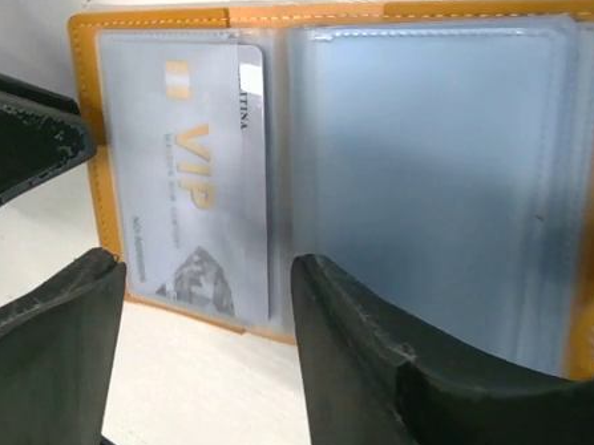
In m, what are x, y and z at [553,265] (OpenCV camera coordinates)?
(0.056, 0.009, 0.136)

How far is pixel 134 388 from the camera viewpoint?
0.239 m

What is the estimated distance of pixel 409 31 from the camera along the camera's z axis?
0.427 ft

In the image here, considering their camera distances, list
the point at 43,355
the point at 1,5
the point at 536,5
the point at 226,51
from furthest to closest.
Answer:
the point at 1,5, the point at 226,51, the point at 536,5, the point at 43,355

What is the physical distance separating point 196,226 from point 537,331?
0.097 meters

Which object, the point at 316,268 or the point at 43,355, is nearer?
the point at 43,355

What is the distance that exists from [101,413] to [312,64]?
0.099 meters

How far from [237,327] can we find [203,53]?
91 mm

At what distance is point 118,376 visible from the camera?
0.789ft

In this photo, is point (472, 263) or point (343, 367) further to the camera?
point (472, 263)

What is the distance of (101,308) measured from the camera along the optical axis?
0.127 metres

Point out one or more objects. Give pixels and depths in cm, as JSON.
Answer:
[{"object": "silvery credit card", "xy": [188, 172], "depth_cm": 17.2}]

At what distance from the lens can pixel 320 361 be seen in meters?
0.123

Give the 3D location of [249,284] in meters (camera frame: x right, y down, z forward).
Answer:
(-0.015, 0.019, 0.178)

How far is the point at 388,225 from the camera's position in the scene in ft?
0.485

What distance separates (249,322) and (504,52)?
0.353ft

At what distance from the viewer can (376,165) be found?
14.4cm

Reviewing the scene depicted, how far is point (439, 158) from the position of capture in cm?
13.7
